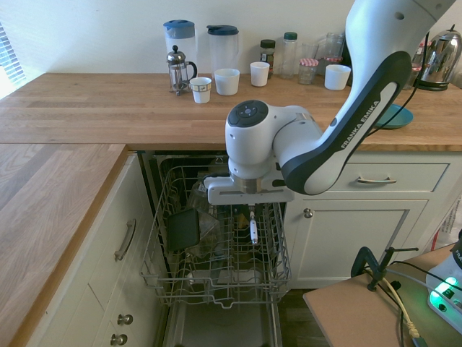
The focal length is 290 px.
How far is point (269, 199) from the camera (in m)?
0.658
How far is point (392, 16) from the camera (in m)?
0.376
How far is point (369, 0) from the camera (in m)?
0.392
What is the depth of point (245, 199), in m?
0.659
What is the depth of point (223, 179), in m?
0.626
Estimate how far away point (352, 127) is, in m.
0.424
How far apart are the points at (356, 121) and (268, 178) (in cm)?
21.0
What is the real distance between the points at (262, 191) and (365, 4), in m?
0.382
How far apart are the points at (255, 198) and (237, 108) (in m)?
0.230
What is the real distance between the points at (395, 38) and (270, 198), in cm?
38.2
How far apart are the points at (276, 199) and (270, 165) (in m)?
0.114
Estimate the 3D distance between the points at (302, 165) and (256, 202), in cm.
22.7
